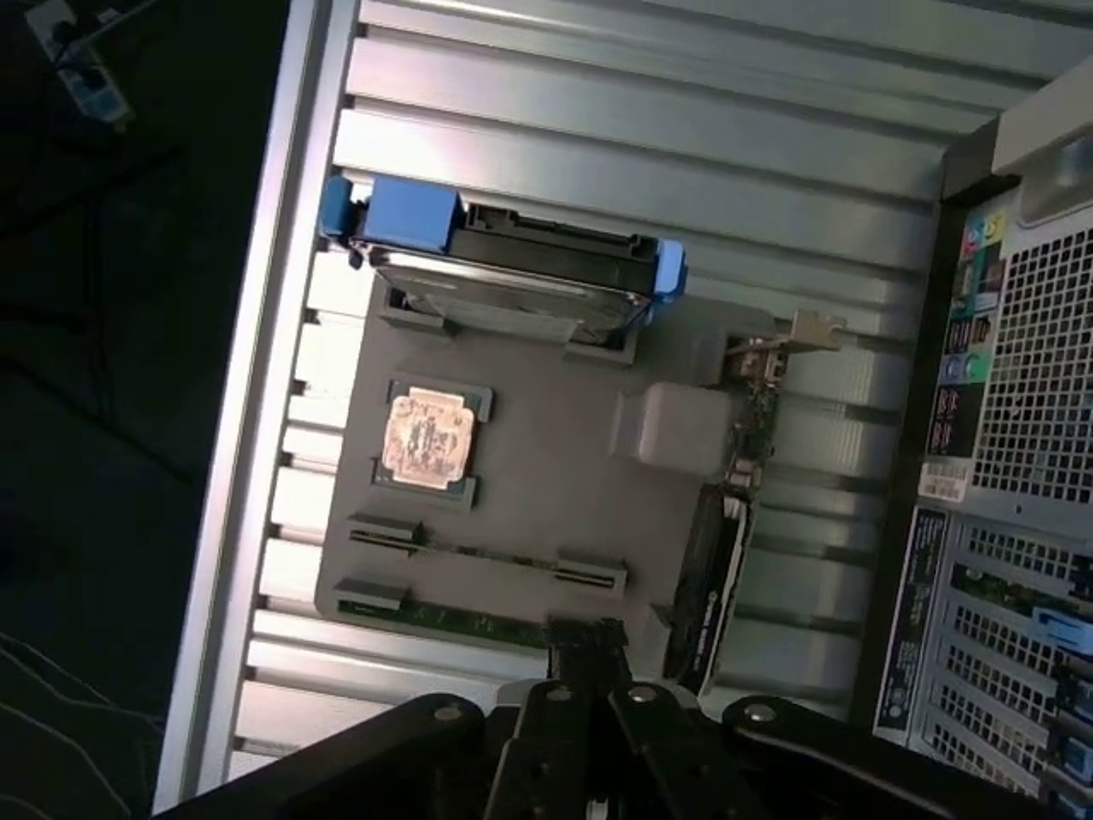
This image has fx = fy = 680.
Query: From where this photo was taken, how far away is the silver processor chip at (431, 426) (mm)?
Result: Estimated at 346mm.
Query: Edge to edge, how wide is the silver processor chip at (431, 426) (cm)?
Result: Best guess: 4.3cm.
